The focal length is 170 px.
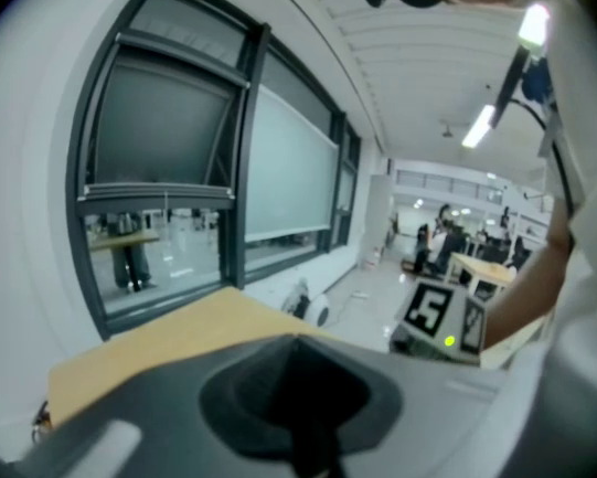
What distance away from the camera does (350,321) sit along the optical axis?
142.8 centimetres

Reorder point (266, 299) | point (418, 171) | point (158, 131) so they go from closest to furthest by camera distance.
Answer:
1. point (158, 131)
2. point (266, 299)
3. point (418, 171)

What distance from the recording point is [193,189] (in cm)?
81.8

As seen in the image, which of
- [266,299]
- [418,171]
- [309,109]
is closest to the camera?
[266,299]

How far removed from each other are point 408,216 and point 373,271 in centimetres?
372.2

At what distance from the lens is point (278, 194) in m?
1.48

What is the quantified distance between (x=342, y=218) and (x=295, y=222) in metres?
1.36

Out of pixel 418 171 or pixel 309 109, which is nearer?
pixel 309 109

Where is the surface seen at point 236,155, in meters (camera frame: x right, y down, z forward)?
(-0.395, -0.550, 0.990)

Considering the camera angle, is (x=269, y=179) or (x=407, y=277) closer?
(x=269, y=179)

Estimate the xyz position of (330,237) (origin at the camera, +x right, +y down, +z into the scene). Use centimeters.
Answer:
(46.9, -1.9, 241.4)

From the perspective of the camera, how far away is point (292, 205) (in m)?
1.68

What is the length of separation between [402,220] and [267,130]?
18.446 feet

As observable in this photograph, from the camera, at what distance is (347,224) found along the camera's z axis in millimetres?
2932

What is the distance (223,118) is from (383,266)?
335.1 centimetres

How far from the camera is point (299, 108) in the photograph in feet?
5.01

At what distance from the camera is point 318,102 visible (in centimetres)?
175.8

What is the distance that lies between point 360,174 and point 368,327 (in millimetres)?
2529

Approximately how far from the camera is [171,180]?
2.893 feet

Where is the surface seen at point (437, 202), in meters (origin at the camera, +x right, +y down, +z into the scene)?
(4.681, -1.309, 4.682)

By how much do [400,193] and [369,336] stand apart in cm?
562.9

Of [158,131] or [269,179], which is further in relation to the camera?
[269,179]

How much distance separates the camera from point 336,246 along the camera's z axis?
2790 mm
